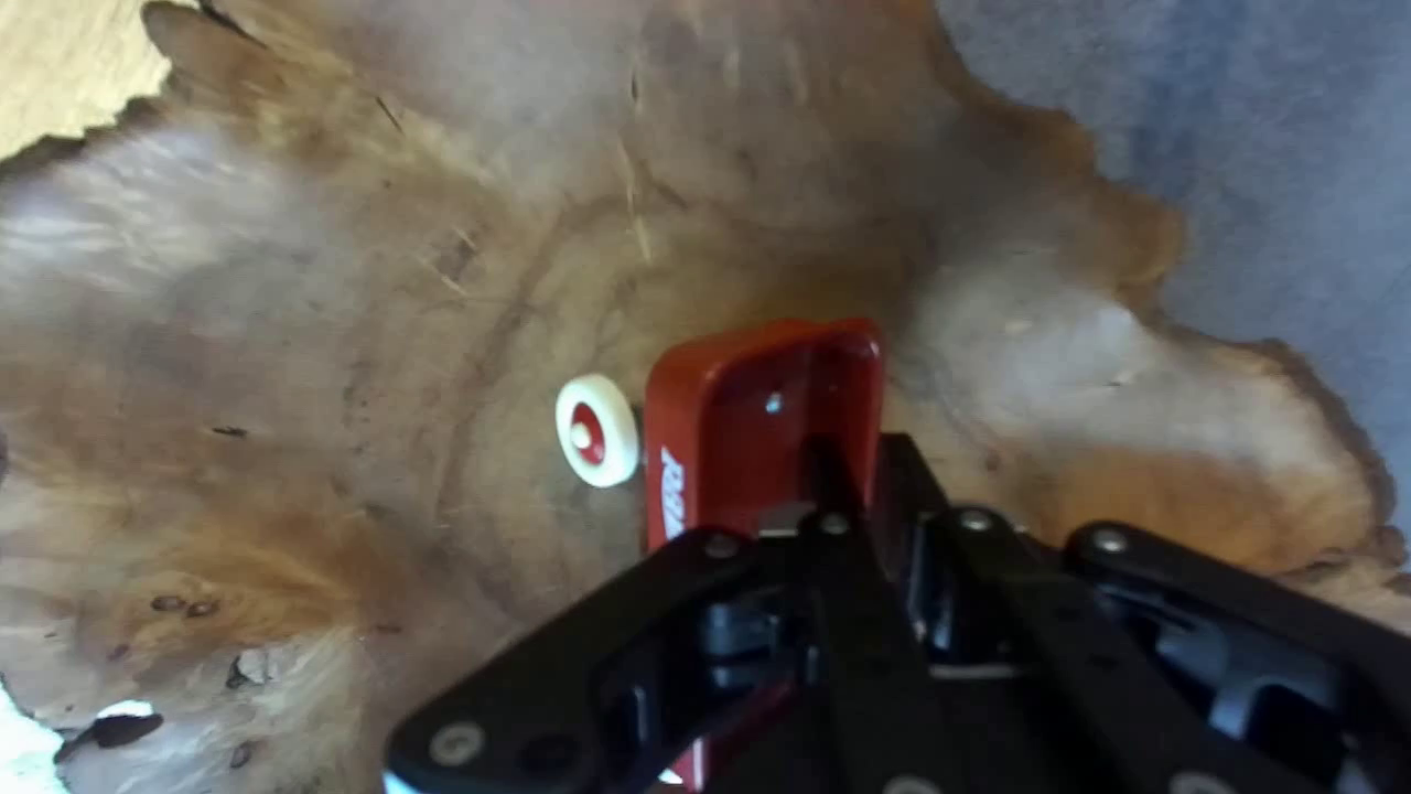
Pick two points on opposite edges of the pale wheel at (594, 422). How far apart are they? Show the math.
True span ~ 2.5 cm
Edges: (578, 377), (616, 484)
Span in pixels = sqrt((616 - 578)**2 + (484 - 377)**2) = 114 px
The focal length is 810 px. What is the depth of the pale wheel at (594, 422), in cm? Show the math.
Distance = focal length * true span / span in pixels = 810 * 2.5 / 114 = 17.8 cm
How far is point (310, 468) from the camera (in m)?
0.174
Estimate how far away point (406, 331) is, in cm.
17.1
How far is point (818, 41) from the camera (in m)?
0.148
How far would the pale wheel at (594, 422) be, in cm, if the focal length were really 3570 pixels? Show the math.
Distance = focal length * true span / span in pixels = 3570 * 2.5 / 114 = 78.3 cm
